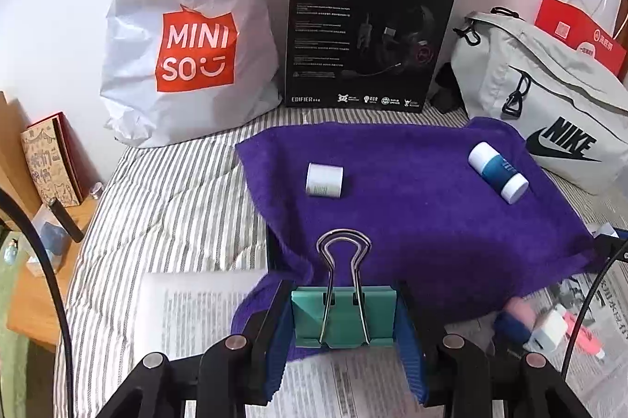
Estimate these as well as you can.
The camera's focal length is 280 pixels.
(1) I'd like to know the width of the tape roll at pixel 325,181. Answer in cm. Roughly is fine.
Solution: 3 centimetres
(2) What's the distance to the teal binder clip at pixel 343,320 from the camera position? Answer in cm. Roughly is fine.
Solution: 11 centimetres
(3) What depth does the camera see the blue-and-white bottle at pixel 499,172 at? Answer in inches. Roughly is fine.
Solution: 11 inches
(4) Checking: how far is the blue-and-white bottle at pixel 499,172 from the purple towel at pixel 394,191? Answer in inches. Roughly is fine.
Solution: 5 inches
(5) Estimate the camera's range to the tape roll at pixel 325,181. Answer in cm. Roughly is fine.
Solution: 25 centimetres
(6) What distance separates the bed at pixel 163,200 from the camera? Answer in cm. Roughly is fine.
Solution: 25 centimetres
